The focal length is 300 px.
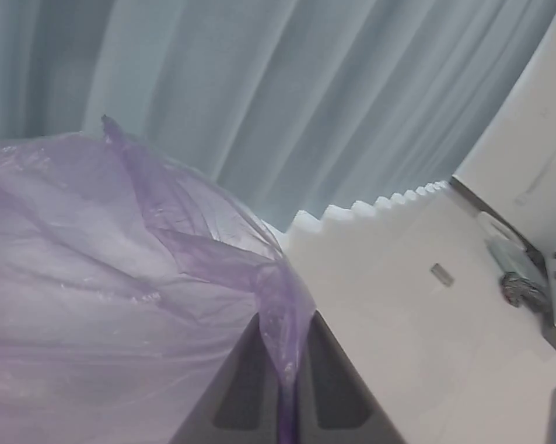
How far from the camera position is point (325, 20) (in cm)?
44.0

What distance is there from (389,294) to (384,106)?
0.633 m

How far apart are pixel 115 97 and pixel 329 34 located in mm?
368

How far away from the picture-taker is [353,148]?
0.867 meters

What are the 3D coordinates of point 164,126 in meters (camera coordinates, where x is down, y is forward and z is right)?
(-0.145, 0.440, -0.180)

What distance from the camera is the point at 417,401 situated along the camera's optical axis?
0.733 m

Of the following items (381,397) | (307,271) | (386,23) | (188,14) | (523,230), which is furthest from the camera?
(523,230)

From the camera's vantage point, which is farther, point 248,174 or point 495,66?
point 495,66

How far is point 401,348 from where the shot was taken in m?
0.866

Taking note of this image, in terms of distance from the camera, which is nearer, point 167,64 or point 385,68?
point 167,64

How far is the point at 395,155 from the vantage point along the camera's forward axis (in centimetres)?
108.4

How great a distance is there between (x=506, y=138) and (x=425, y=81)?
174.4cm

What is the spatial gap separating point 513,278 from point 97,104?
5.884ft

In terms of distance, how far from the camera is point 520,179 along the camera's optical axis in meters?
1.964

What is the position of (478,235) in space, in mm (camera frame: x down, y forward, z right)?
(139, 1776, 1297)

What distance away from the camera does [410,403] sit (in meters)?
0.726

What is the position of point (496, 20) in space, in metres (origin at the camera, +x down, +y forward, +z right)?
(-0.709, 0.805, 0.835)

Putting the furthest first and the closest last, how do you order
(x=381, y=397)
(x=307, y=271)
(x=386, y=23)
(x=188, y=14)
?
(x=307, y=271), (x=381, y=397), (x=386, y=23), (x=188, y=14)

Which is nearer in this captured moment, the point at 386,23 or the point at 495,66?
the point at 386,23

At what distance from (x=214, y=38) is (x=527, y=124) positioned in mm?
2500

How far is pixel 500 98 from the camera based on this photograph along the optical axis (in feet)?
4.967

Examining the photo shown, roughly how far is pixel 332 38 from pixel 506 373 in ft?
4.152

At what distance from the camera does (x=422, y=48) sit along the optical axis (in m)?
0.677
